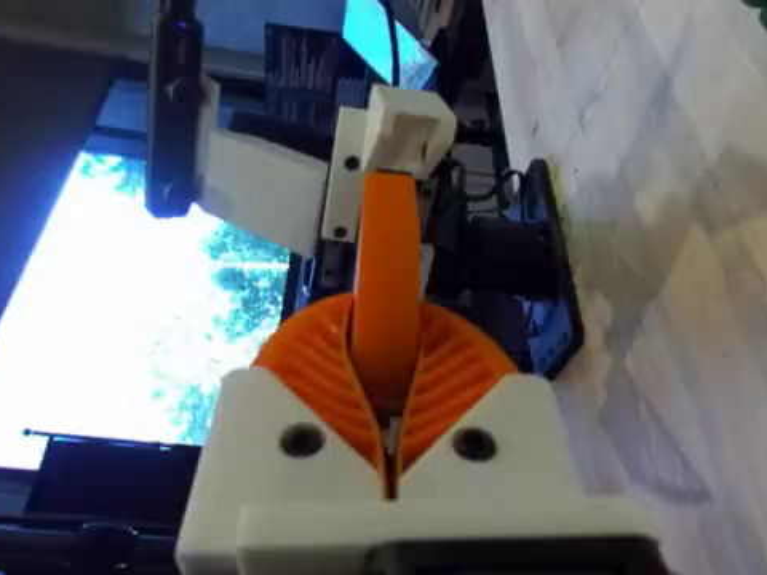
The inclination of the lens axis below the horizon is 7 degrees.
